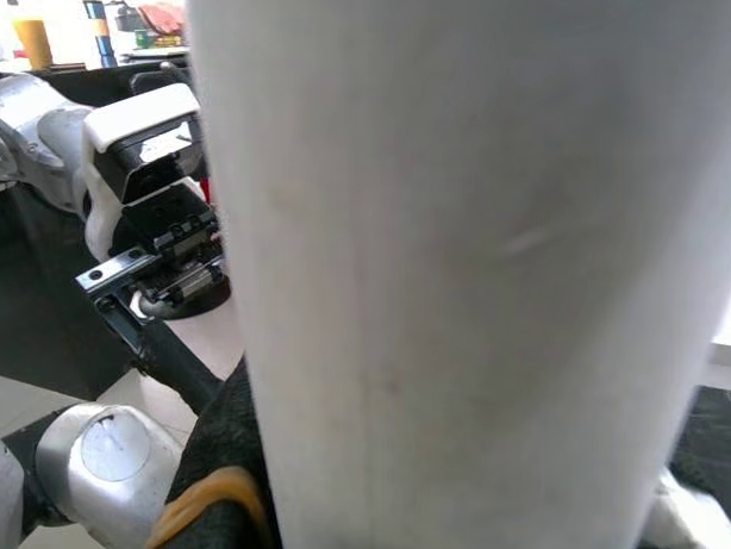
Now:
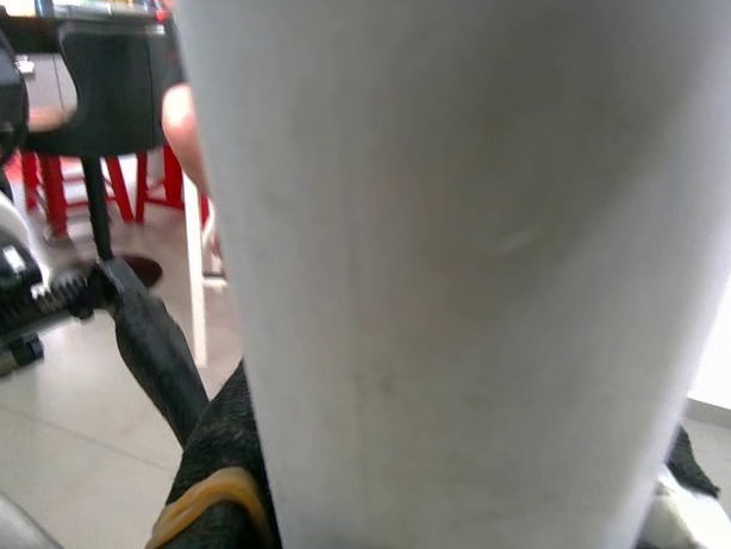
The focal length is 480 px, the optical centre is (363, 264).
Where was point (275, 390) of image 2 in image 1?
on the gripper
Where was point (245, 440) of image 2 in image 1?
on the gripper
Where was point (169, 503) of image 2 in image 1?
on the gripper
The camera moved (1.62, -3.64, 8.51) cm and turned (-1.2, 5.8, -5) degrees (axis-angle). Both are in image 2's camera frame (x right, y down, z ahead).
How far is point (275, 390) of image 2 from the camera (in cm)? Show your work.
In image 1: it moves with the camera, so can't triangulate
Estimated depth ≈ 6.1 cm
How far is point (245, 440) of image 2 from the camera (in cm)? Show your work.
In image 1: it moves with the camera, so can't triangulate
Estimated depth ≈ 6.6 cm
